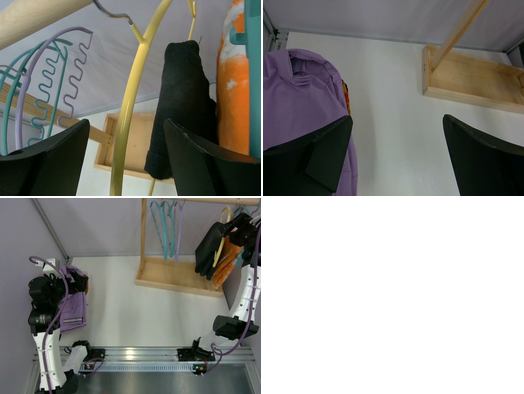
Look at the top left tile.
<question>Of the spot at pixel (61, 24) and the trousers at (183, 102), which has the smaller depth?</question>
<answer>the trousers at (183, 102)</answer>
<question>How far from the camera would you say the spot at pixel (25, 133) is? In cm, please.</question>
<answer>about 100.5cm</answer>
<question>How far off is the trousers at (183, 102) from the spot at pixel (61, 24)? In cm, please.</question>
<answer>about 40.5cm</answer>
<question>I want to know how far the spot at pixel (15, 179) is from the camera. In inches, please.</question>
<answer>about 2.1in</answer>
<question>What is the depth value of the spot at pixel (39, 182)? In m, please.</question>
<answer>about 0.065m</answer>
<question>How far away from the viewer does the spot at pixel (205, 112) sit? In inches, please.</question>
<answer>about 8.7in</answer>
